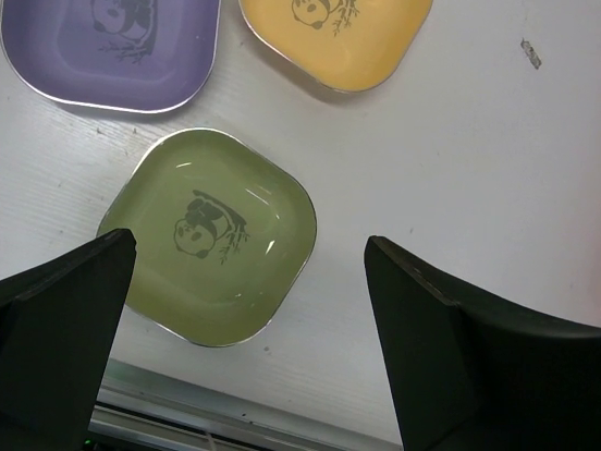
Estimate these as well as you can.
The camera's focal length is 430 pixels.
To fix the centring error on the lavender plate near (110, 9), should the camera be rotated left or right?
A: right B: left
B
If you push the lavender plate near (110, 9) toward the centre of the photo, on which side of it are you, right or left?
A: right B: left
B
